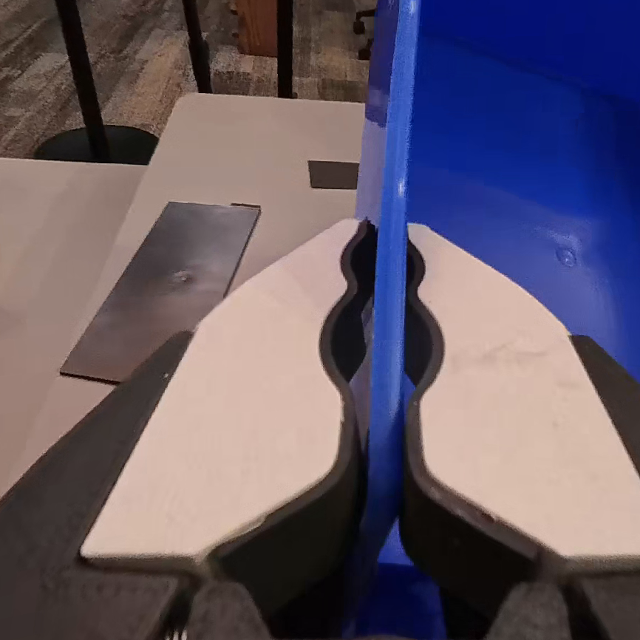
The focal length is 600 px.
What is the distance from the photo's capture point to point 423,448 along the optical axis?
0.075 metres

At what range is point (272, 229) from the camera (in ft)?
1.548

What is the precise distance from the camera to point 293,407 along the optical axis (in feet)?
0.271

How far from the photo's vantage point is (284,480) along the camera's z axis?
0.073 metres

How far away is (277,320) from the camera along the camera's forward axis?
98mm

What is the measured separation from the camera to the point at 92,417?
0.085 meters
